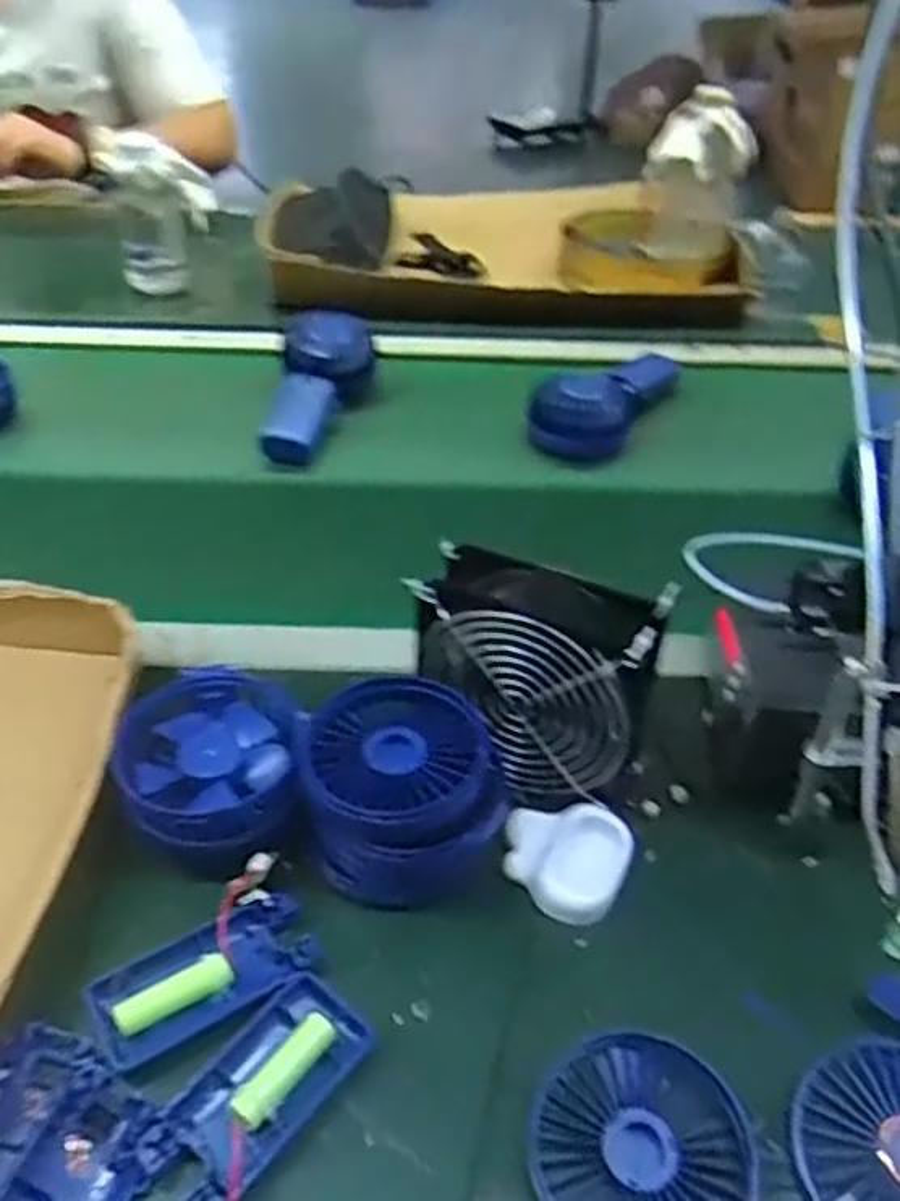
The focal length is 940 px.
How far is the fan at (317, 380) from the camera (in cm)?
81.4
